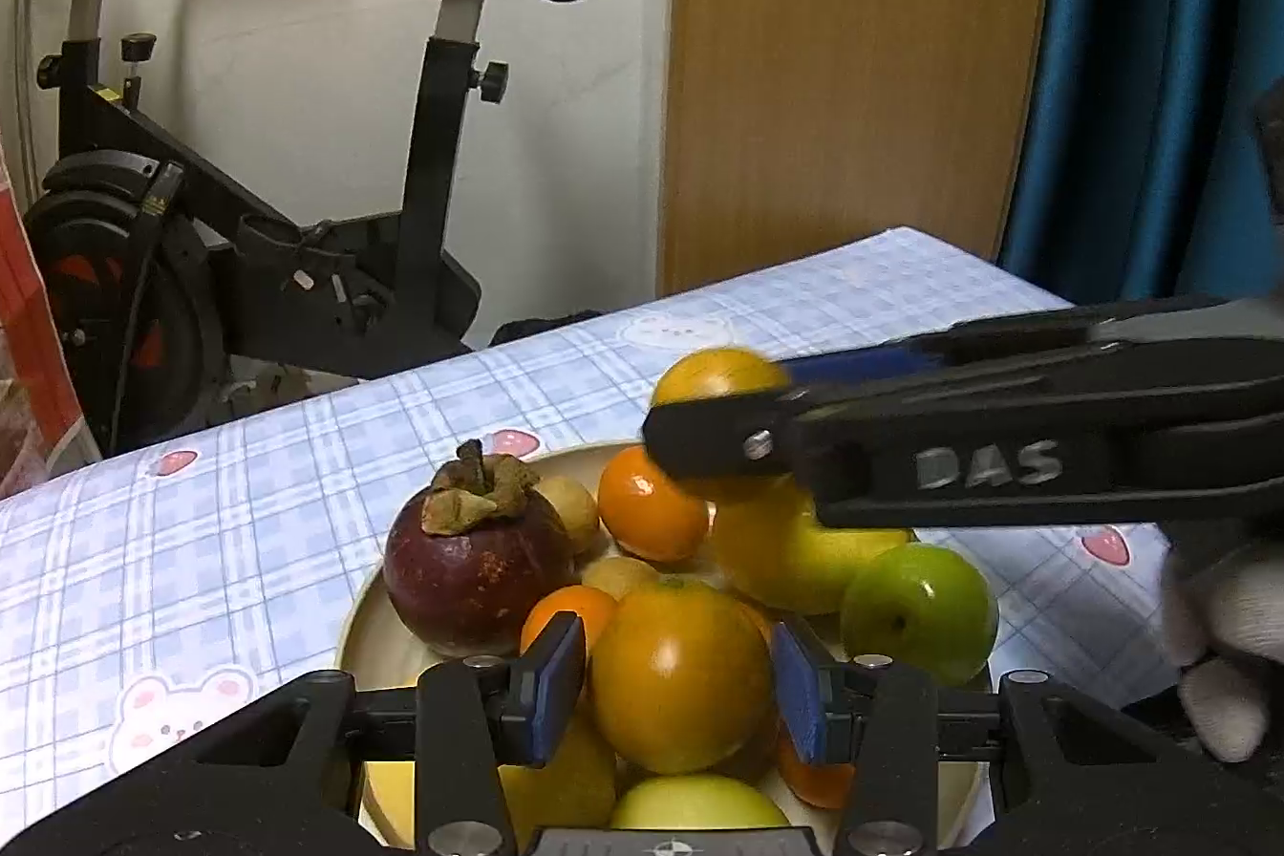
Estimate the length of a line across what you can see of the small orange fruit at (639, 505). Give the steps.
Physical span ≈ 3.6 cm
Edge pixels: (603, 473), (695, 553)
Span in the image = sqrt((695 - 603)^2 + (553 - 473)^2) = 122 px
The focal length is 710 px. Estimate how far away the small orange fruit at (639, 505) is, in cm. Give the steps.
Distance from the camera = focal length * physical span / span in the image = 710 * 3.6 / 122 = 21.0 cm
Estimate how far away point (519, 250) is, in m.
1.159
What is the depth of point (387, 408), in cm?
32.5
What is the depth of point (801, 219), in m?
0.569
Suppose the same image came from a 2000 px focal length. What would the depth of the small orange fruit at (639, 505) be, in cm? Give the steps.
Distance from the camera = focal length * physical span / span in the image = 2000 * 3.6 / 122 = 59.0 cm
